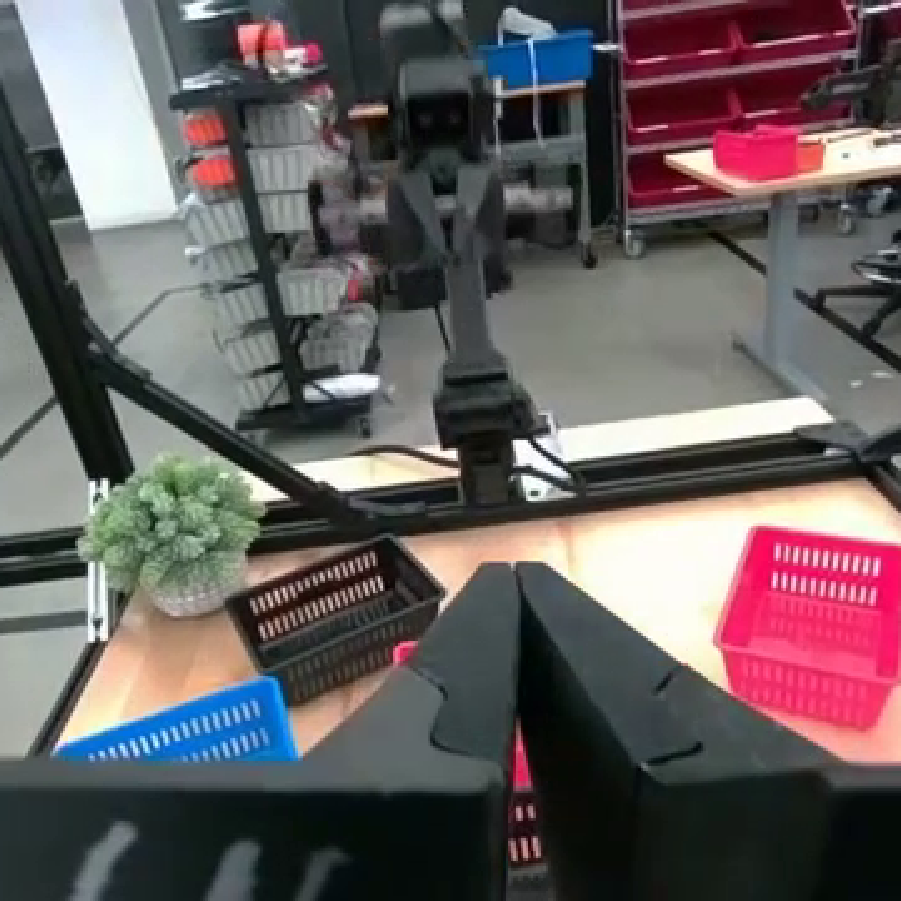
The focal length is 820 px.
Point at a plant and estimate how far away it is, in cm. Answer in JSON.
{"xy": [168, 534], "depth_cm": 65.9}
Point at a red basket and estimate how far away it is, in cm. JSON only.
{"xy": [814, 614], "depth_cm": 61.4}
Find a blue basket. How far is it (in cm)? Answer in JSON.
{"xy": [231, 724], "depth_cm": 56.1}
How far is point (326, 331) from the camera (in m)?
2.936
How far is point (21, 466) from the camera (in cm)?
312.9
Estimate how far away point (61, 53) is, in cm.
471.8
